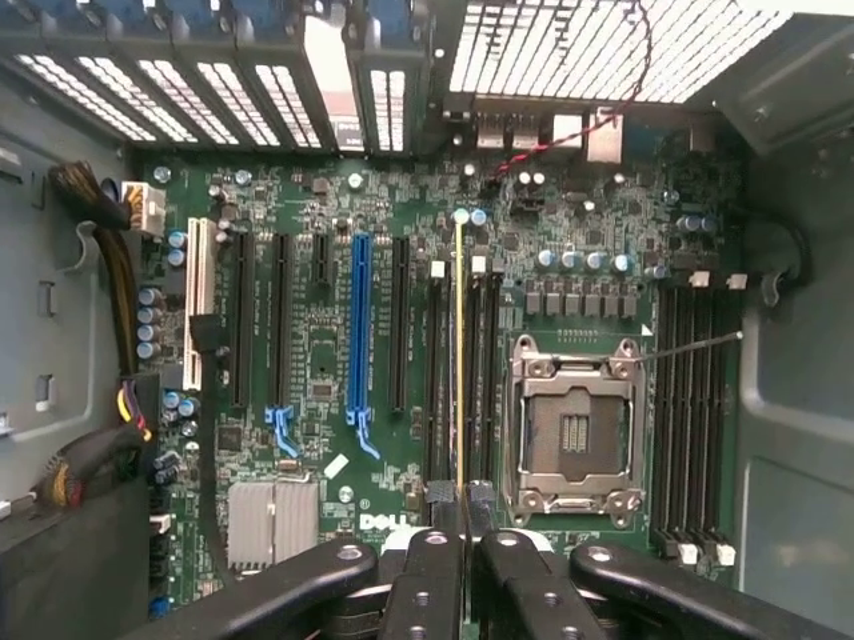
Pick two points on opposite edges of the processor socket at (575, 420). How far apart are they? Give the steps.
Real size ≈ 8.4 cm
Opposite edges: (571, 512), (578, 354)
Apparent size = √((578 - 571)² + (512 - 354)²) = 158 px
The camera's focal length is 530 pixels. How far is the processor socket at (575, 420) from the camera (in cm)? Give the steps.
Depth = focal length · real size / apparent size = 530 · 8.4 / 158 = 28.2 cm
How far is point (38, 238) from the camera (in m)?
0.21
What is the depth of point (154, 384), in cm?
26.5
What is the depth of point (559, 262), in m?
0.28
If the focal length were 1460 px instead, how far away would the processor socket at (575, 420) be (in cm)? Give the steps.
Depth = focal length · real size / apparent size = 1460 · 8.4 / 158 = 77.6 cm
